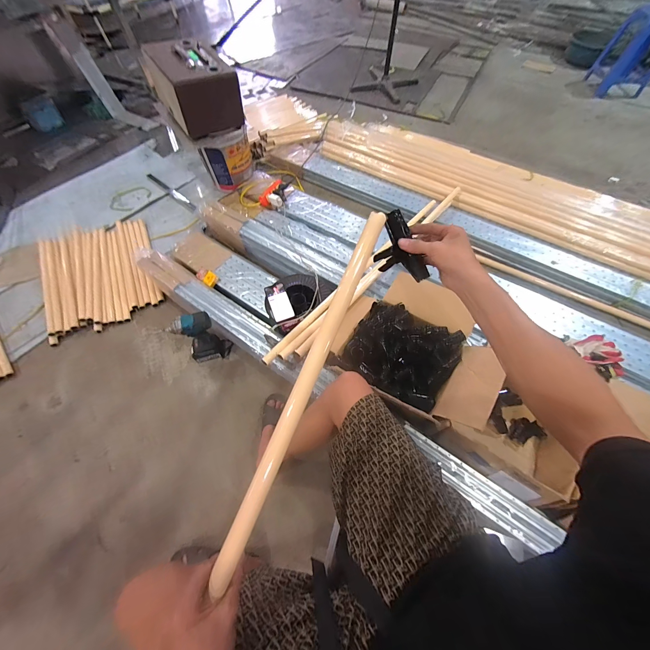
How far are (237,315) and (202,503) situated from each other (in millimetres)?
620

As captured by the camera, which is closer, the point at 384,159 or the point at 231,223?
the point at 231,223

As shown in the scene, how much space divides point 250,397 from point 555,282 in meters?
1.383

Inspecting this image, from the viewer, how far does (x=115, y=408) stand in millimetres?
1008

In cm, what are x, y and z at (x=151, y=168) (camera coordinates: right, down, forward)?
(-106.0, -95.3, 170.3)

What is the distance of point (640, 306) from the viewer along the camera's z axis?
1.100 metres

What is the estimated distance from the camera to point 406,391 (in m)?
0.857

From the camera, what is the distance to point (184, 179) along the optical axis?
176.5 cm

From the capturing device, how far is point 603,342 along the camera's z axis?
3.269 ft

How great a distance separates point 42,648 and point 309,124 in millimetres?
2422

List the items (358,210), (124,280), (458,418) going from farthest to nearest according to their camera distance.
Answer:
(358,210), (124,280), (458,418)

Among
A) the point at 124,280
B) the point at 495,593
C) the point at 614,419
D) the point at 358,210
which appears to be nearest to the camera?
the point at 614,419

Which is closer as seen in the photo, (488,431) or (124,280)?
(488,431)

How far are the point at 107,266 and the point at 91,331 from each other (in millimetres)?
336

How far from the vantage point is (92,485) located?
0.901 m

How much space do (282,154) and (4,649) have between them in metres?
2.191

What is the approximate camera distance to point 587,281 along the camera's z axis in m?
1.169

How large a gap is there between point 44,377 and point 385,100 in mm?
2597

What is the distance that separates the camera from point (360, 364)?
34.08 inches

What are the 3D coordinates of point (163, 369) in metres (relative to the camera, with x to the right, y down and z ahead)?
(-0.628, 0.175, 1.085)

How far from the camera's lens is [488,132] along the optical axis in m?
1.754

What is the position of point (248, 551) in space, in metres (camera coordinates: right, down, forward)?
(-0.212, 0.628, 0.775)

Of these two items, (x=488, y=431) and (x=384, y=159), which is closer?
(x=488, y=431)
